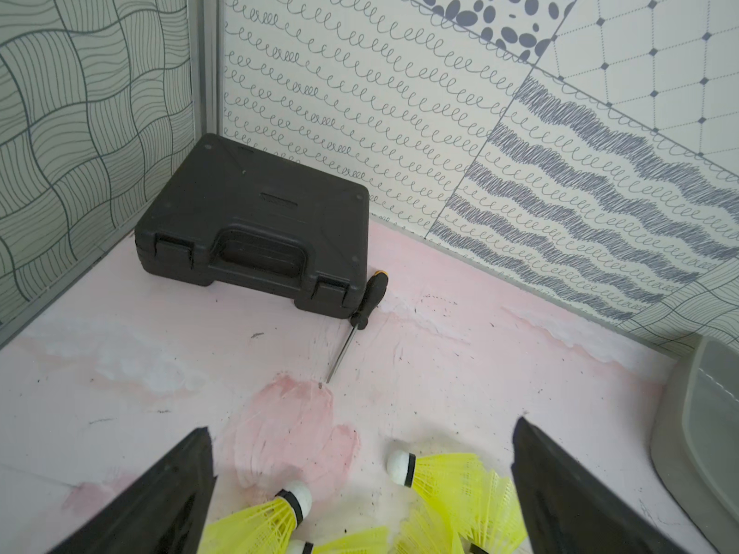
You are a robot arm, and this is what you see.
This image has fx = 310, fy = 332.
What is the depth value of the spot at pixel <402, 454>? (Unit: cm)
29 cm.
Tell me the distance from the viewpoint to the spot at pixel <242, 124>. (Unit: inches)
Depth: 19 in.
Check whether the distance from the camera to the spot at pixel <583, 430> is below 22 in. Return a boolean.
true
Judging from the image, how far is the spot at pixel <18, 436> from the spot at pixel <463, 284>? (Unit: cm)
Looks like 50 cm.
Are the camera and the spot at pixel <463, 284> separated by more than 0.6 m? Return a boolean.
false
